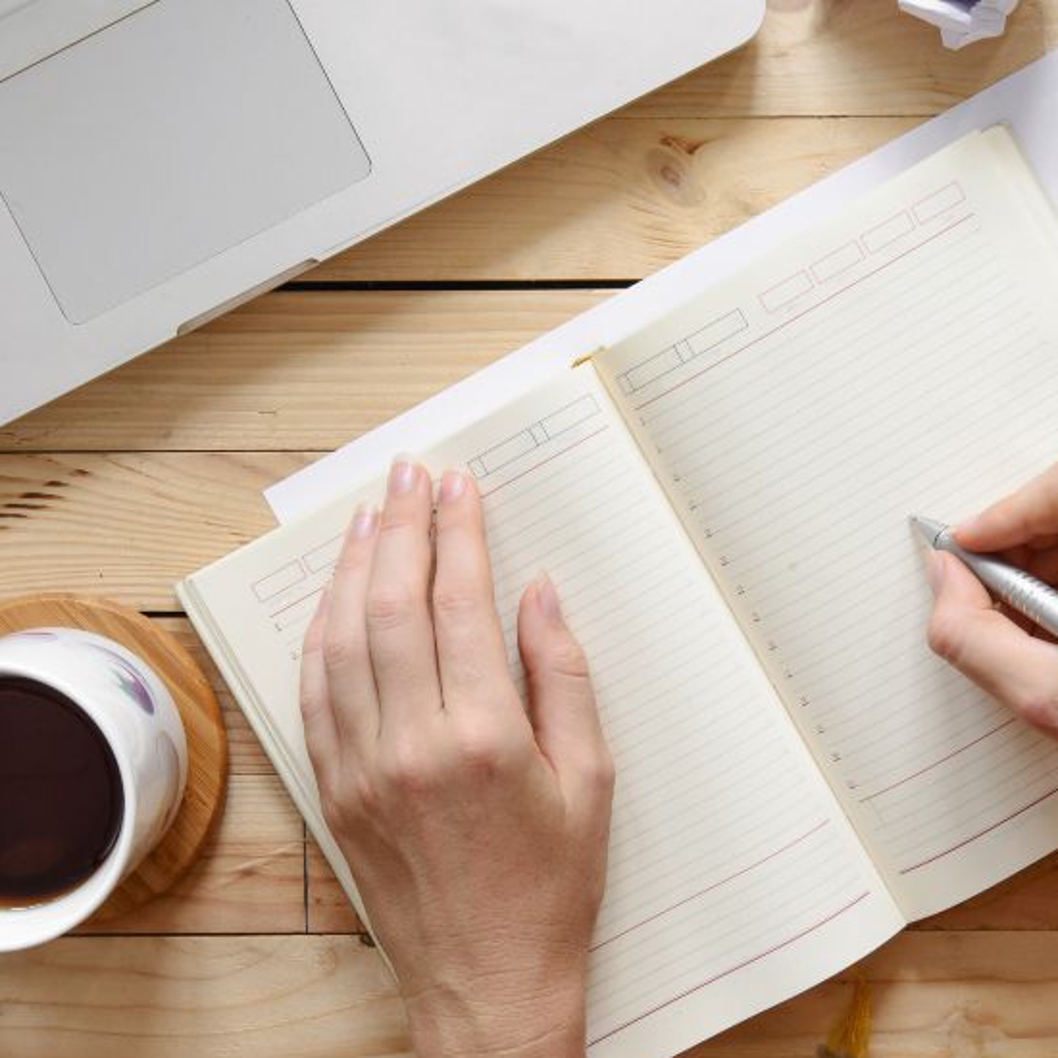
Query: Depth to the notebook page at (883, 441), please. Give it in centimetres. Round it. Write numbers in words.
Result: Fifty-four centimetres.
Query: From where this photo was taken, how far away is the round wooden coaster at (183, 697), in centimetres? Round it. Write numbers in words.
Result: Fifty-five centimetres.
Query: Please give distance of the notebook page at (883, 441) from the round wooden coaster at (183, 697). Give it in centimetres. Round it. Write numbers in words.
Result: Twenty-four centimetres.
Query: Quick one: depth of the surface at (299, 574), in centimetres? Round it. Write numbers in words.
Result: Fifty-four centimetres.
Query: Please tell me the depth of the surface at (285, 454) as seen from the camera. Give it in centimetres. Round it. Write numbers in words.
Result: Fifty-six centimetres.
